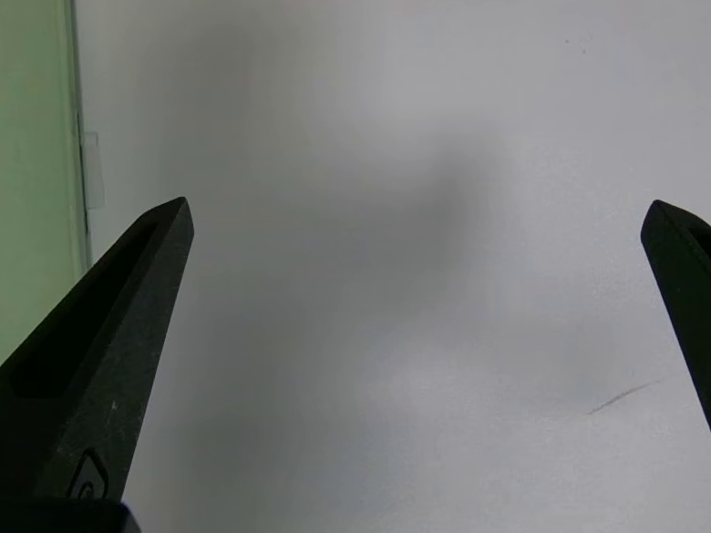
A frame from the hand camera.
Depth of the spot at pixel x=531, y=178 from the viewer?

0.225 m

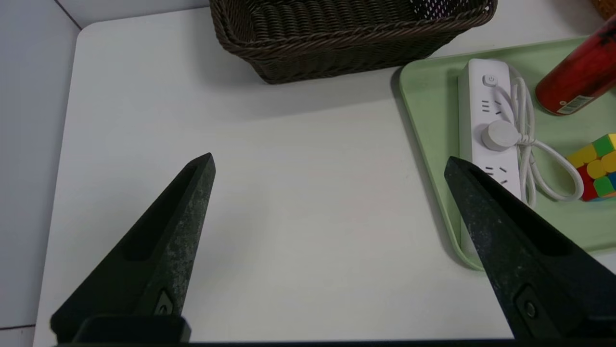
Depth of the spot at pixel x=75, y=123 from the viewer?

0.395 m

